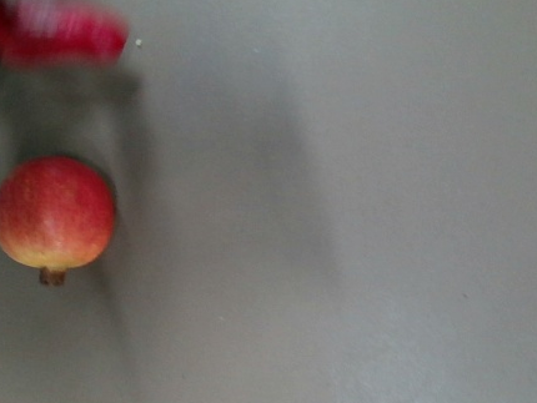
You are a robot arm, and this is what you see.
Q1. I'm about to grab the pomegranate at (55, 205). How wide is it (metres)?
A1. 0.076 metres

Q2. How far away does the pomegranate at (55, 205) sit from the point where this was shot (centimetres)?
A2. 30.0 centimetres

